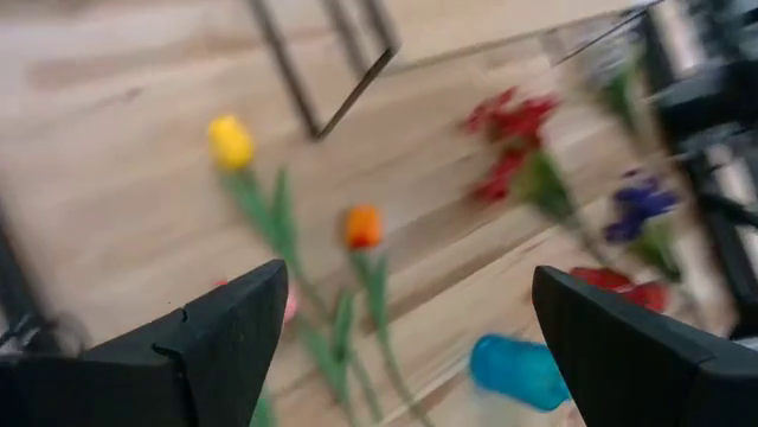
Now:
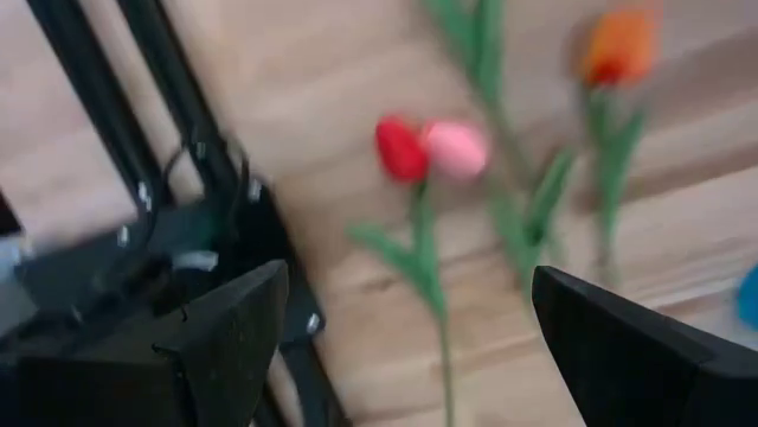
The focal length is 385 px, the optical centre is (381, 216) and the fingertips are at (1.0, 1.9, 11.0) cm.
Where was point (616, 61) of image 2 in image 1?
[365, 233]
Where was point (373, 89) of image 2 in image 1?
[201, 264]
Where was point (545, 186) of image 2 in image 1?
[340, 317]
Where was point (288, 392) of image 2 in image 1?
out of view
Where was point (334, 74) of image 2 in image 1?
[167, 255]
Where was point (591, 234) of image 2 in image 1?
[377, 346]
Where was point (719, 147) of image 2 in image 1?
[431, 277]
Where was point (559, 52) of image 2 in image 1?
[331, 230]
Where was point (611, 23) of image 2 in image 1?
[357, 213]
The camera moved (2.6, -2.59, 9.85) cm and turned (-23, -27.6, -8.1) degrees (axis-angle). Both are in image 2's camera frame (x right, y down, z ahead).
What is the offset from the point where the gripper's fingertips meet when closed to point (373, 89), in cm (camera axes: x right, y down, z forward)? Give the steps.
Same point in image 1: (201, 264)
Lens distortion: small
Corrected for the turn = (201, 264) rotated by (23, 27.6, 8.1) degrees = (403, 95)
Parallax in x = 403 - 373 = 30 px
Pixels from centre = 403 - 381 = 22 px
Depth = (focal length × move right - pixels from centre × move ahead) / parallax = (385 × 2.6 - 22 × 9.85) / 30 = (1001 - 216.7) / 30 = 784.3 / 30 = 26.1 cm
Right of the camera = (x - centre x) × depth / focal length = (373 - 381) × 26.1 / 385 = -0.5 cm
Down from the camera = (y - centre y) × depth / focal length = (89 - 216) × 26.1 / 385 = -8.6 cm
From the fingertips = (right, down, depth) - fingertips = (-0.5, -8.6, 26.1) - (1.0, 1.9, 11.0) = (-1.5, -10.5, 15.1) cm
Between the fingers? no
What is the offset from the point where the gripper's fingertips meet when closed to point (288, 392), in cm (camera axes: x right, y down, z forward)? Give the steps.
Same point in image 1: out of view, so can't triangulate
Depth by eye ≈ 31.6 cm
Right of the camera = (x - centre x) × depth / focal length = (288 - 381) × 31.6 / 385 = -7.6 cm
Down from the camera = (y - centre y) × depth / focal length = (392 - 216) × 31.6 / 385 = 14.4 cm
From the fingertips = (right, down, depth) - fingertips = (-7.6, 14.4, 31.6) - (1.0, 1.9, 11.0) = (-8.6, 12.5, 20.6) cm
Between the fingers? no
